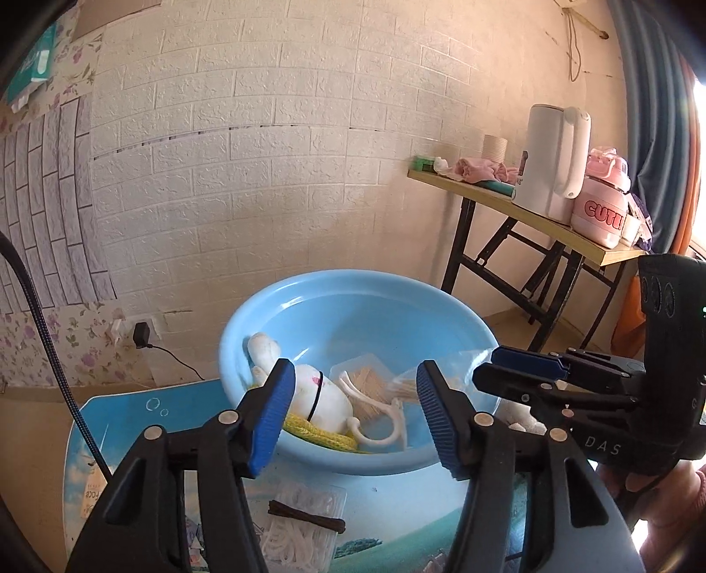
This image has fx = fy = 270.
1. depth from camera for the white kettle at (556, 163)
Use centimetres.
32.1
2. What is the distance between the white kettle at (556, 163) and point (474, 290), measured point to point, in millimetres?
859
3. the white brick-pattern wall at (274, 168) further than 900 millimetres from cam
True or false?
false
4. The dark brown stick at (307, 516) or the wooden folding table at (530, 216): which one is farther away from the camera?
wooden folding table
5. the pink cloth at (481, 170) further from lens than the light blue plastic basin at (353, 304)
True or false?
true
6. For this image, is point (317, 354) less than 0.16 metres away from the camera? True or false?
false
